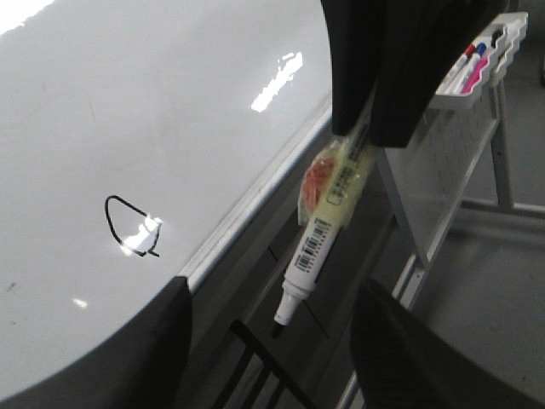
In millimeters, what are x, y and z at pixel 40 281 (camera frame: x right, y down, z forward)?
(-149, 60, 271)

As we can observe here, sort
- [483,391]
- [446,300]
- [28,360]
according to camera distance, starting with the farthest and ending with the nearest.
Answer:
1. [446,300]
2. [28,360]
3. [483,391]

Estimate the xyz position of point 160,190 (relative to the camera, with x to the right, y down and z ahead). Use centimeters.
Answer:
(-8.6, 0.2, 32.2)

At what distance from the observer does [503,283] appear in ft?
3.62

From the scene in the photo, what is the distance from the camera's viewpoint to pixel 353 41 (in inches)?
7.07

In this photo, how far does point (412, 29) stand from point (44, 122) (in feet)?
0.84

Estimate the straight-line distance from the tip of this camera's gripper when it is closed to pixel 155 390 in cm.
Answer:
4.0

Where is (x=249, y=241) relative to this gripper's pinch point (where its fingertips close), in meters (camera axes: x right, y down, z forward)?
(-0.020, 0.013, 0.240)

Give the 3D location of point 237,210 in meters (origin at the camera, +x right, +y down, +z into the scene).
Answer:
(-0.029, 0.019, 0.340)

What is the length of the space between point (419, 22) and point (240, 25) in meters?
0.27

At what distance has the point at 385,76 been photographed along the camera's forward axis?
171 millimetres

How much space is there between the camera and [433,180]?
29.09 inches

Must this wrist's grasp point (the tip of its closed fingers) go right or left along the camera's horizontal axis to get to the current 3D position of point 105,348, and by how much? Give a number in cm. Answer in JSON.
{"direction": "left", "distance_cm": 3.0}

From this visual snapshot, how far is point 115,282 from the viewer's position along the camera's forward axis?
29.0 cm

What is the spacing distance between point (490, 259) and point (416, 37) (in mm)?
1176

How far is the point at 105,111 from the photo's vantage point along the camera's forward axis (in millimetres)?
320

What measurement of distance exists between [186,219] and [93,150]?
3.32 inches

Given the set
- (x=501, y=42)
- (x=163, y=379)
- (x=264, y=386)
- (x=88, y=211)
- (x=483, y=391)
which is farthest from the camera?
(x=501, y=42)

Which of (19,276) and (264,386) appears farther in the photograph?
(264,386)

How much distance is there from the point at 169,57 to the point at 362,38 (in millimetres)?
221

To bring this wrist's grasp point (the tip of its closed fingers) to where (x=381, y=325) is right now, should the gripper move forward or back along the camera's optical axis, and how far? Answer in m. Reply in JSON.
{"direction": "back", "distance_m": 0.024}

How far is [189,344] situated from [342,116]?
120mm

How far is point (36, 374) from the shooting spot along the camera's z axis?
255 mm

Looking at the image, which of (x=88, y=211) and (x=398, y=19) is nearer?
(x=398, y=19)

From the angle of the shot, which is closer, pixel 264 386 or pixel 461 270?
pixel 264 386

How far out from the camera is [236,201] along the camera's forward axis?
34.5 cm

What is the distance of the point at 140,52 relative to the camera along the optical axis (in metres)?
0.35
